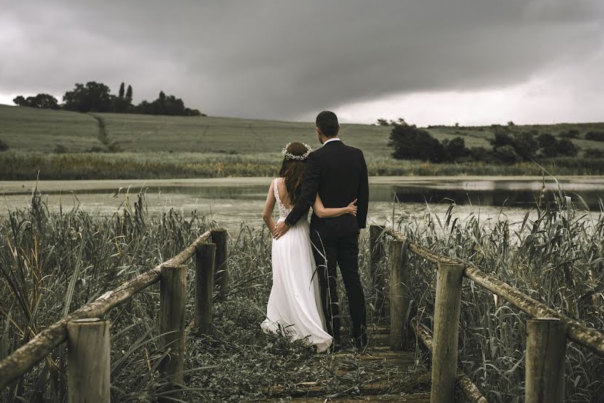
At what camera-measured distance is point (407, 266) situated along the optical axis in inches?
185

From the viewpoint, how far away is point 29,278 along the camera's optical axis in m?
4.18

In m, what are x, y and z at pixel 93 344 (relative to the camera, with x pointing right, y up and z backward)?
(-0.78, -0.53, -2.14)

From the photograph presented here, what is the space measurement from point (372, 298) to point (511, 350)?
2.36 meters

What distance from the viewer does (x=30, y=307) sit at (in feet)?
10.8

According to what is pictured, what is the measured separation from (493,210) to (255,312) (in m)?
12.4

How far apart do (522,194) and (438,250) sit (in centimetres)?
1943

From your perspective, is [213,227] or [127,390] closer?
[127,390]

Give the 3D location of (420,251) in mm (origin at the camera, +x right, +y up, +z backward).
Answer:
(875, -366, -4198)

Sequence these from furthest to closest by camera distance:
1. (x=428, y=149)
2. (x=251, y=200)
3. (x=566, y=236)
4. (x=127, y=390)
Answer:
(x=428, y=149) > (x=251, y=200) > (x=566, y=236) > (x=127, y=390)

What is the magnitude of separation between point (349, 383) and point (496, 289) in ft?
4.73

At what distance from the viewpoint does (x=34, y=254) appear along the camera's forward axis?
3867 mm

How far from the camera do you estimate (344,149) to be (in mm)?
4622

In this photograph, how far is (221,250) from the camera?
584 cm

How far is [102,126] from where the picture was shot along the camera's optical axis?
68.2m

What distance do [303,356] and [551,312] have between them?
2566 mm

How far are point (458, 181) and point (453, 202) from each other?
26717 millimetres

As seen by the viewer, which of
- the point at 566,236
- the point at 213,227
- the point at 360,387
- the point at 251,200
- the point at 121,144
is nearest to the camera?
the point at 360,387

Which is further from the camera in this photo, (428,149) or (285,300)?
(428,149)

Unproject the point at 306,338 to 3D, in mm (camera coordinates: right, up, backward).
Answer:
(33, -1108, -4633)

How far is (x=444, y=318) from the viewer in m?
3.34

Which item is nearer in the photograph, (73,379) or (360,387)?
(73,379)

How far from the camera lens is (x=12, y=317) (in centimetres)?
390
